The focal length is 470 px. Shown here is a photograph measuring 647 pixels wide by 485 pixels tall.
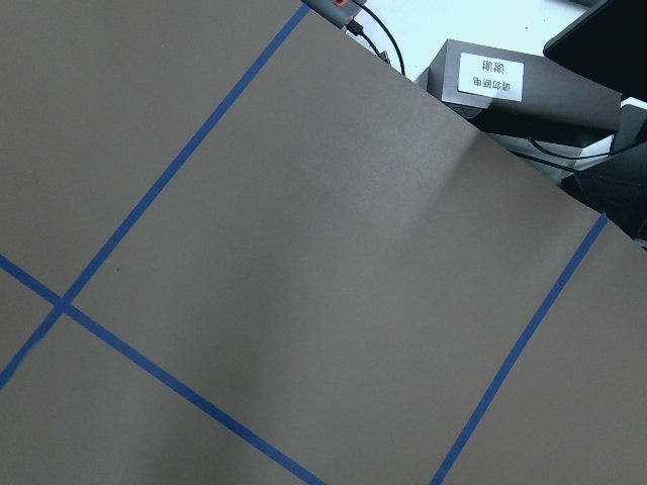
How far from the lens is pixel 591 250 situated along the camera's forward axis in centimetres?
50.7

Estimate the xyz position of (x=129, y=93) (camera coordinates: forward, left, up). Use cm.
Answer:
(47.9, 20.0, 15.2)

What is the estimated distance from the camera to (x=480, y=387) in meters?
0.479

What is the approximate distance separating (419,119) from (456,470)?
365mm

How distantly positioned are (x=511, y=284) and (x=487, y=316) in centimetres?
4.3

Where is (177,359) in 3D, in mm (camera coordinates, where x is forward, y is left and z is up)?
(454, 142, -115)

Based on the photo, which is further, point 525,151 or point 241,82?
point 525,151

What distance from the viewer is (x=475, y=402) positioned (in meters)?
0.477

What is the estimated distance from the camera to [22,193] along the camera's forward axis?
458 millimetres

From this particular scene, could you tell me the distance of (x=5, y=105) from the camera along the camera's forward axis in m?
0.466

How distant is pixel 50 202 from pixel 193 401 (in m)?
0.241

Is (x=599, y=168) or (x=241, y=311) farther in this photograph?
(x=599, y=168)

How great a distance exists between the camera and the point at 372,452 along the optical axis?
46.1 cm

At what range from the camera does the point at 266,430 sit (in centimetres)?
45.4

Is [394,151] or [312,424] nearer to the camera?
[312,424]

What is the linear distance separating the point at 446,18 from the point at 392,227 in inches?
13.35

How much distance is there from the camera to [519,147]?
62.7 centimetres

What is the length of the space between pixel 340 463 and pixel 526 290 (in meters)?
0.262

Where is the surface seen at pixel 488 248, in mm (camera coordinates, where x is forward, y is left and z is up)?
(497, -176, -8)

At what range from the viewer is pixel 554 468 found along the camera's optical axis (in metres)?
0.476

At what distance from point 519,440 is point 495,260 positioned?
0.185 meters
